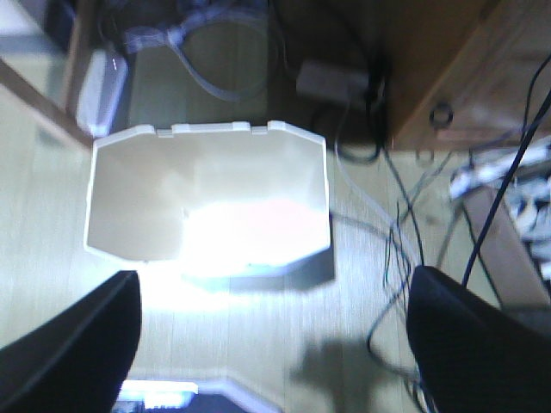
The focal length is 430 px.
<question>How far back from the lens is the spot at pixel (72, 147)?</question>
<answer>1076 mm</answer>
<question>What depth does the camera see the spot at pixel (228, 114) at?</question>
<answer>1108 mm</answer>
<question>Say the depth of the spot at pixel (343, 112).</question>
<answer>1103 mm</answer>
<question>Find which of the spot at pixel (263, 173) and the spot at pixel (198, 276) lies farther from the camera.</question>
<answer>the spot at pixel (198, 276)</answer>
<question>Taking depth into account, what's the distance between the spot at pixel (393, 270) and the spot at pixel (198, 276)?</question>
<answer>452 mm</answer>
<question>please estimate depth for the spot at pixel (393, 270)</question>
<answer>996 mm</answer>
